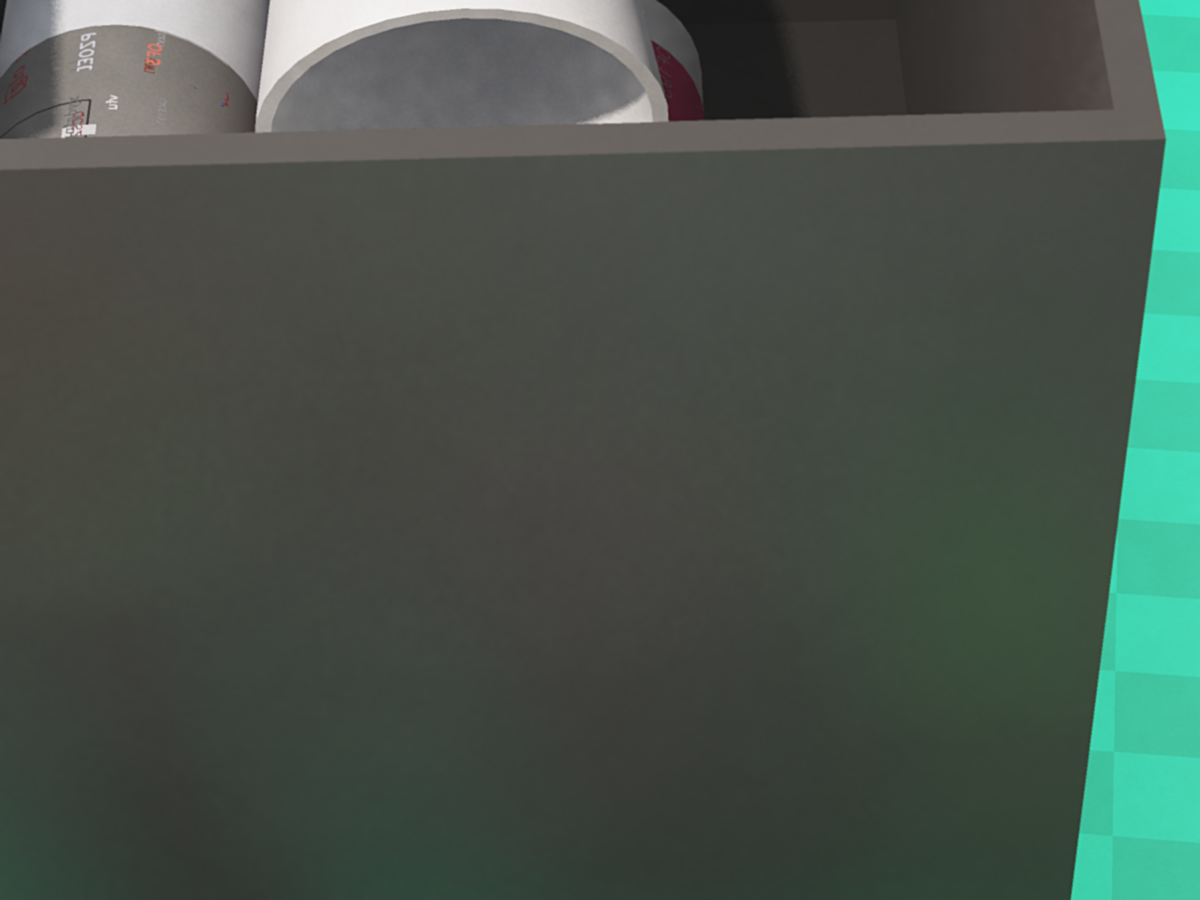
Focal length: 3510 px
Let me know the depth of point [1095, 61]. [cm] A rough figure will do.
It's 50 centimeters away.
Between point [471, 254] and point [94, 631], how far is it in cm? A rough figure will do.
My estimate is 10 centimeters.
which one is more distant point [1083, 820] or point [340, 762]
Point [1083, 820] is the farther one.
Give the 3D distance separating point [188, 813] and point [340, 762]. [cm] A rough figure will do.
Somewhere around 3 centimeters.
